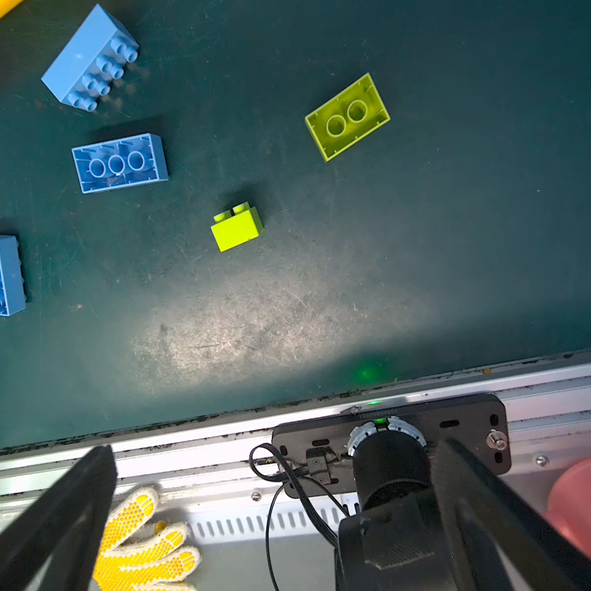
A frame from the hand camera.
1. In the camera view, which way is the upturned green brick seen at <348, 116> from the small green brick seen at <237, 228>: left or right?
Right.
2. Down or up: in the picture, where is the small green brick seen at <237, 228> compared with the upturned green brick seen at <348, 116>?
Down.
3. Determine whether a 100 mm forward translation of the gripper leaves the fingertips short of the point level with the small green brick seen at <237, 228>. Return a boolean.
True
